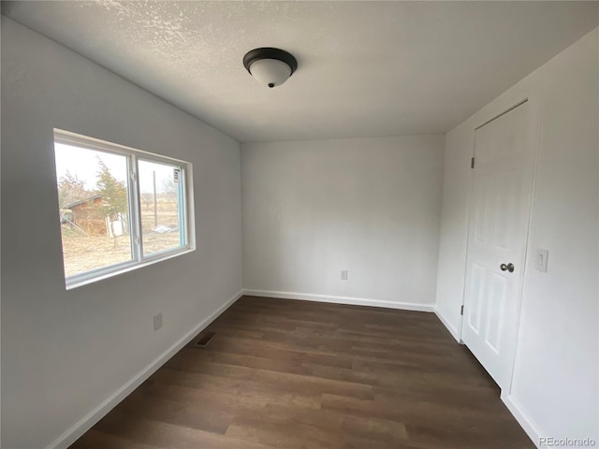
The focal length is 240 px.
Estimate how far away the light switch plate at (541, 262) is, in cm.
142.0
